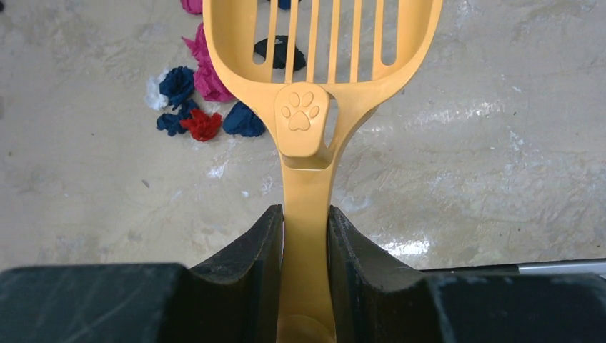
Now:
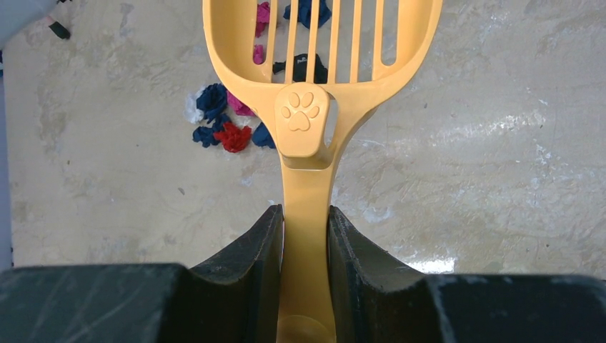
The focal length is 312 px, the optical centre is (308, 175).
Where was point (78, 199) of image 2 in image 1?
[25, 194]
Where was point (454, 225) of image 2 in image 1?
[432, 212]
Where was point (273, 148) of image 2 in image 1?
[246, 136]
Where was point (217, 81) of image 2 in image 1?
[182, 64]
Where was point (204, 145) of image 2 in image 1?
[170, 133]
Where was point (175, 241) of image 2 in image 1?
[140, 238]
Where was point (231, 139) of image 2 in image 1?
[200, 127]
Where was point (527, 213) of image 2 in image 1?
[500, 198]
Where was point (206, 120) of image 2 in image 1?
[171, 106]
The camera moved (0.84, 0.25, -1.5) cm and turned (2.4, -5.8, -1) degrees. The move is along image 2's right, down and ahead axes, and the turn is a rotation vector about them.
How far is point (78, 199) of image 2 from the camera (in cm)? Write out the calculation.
Same point in image 1: (25, 194)
Lens distortion: small
With the camera's turn undone = (25, 194) rotated by (-2.4, 5.8, 1) degrees = (77, 201)
Shift in y = 201 − 199 = 2 px, too small to triangulate
Depth by eye ≈ 54.0 cm
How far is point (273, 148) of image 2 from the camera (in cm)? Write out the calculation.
Same point in image 1: (246, 136)
Lens distortion: small
With the camera's turn undone = (246, 136) rotated by (-2.4, 5.8, 1) degrees = (279, 149)
Shift in x = 279 − 273 = 6 px, too small to triangulate
Depth by eye ≈ 40.5 cm
